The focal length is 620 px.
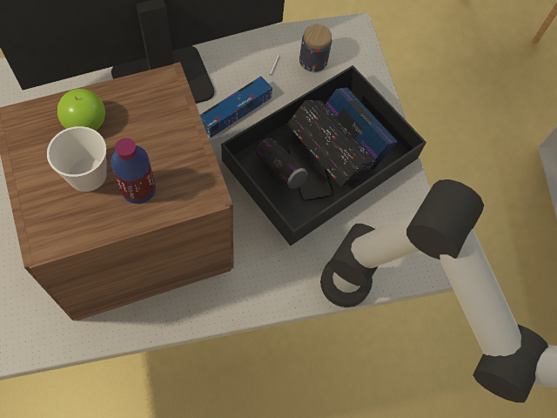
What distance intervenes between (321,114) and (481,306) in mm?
636

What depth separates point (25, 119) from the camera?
107.2 centimetres

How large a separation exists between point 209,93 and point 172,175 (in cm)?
49.5

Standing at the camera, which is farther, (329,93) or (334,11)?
(334,11)

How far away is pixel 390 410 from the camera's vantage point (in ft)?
6.672

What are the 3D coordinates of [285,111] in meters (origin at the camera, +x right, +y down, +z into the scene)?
(0.015, -0.223, 1.421)

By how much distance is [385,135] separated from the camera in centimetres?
137.1

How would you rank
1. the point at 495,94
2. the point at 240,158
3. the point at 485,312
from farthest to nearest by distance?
the point at 495,94
the point at 240,158
the point at 485,312

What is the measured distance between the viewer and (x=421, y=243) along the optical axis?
35.38 inches

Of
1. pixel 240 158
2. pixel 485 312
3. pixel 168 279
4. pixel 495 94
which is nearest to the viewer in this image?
pixel 485 312

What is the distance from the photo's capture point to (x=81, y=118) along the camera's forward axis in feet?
3.317

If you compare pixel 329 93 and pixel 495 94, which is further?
pixel 495 94

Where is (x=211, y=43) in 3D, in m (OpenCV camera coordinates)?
(-0.171, -0.417, 1.563)

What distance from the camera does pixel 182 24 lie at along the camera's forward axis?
4.417 feet

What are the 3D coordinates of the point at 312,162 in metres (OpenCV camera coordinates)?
(0.079, -0.107, 1.423)

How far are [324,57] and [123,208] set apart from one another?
27.96 inches

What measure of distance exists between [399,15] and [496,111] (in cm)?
61.8

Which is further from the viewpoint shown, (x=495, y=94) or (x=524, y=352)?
(x=495, y=94)

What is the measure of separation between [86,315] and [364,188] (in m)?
0.641

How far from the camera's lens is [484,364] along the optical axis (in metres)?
0.903

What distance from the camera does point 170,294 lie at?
4.199 ft

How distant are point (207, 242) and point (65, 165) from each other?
11.00 inches

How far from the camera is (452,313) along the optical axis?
2189 millimetres
